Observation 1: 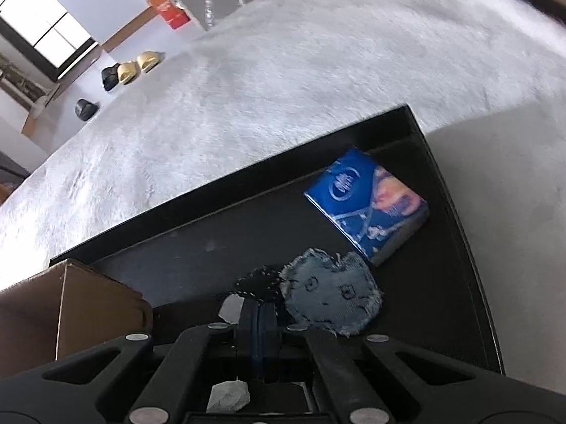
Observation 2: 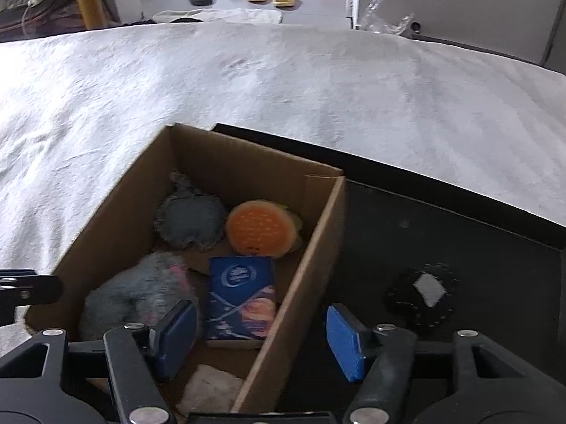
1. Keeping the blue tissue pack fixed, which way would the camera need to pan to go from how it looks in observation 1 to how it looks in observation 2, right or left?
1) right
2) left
1) right
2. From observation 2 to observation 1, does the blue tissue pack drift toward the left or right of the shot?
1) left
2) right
2) right
